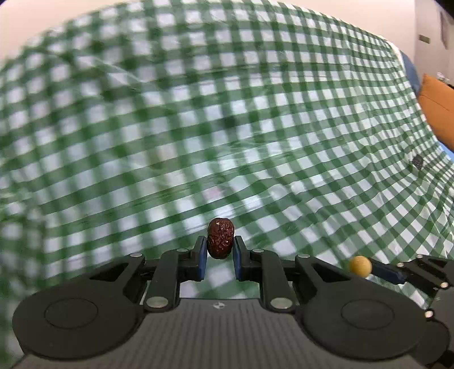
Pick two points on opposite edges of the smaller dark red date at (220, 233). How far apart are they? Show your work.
Actual size ≈ 2.9 cm
Edge pixels: (220, 259), (221, 218)
Apparent size = √((221 − 220)² + (259 − 218)²) = 41 px
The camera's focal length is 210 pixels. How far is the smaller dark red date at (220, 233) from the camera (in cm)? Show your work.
Distance from the camera = focal length × actual size ÷ apparent size = 210 × 2.9 ÷ 41 = 14.9 cm
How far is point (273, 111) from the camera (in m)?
0.474
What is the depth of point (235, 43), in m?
0.391
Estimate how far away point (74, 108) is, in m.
0.315
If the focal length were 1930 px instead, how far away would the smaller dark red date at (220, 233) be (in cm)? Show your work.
Distance from the camera = focal length × actual size ÷ apparent size = 1930 × 2.9 ÷ 41 = 136.5 cm
